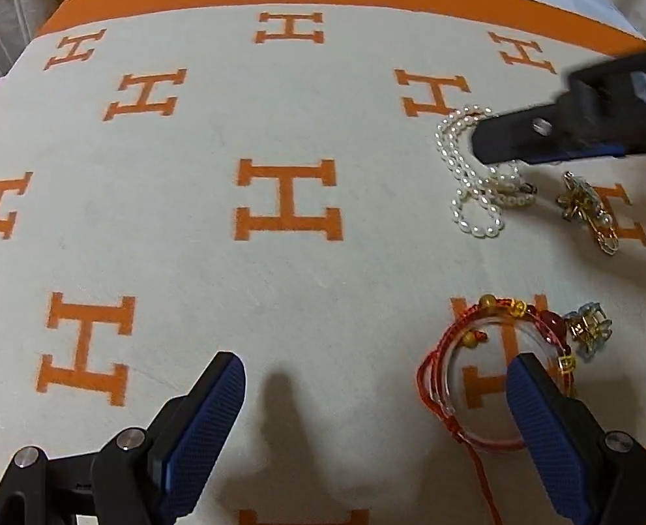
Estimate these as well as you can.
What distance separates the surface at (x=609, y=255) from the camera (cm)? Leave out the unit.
16.7
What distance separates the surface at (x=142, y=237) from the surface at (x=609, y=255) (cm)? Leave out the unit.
22.6
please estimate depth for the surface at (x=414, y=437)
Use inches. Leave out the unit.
5.2
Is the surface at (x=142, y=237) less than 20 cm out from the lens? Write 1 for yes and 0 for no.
1
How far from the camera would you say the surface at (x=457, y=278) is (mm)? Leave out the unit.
160
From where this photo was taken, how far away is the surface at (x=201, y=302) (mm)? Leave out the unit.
153
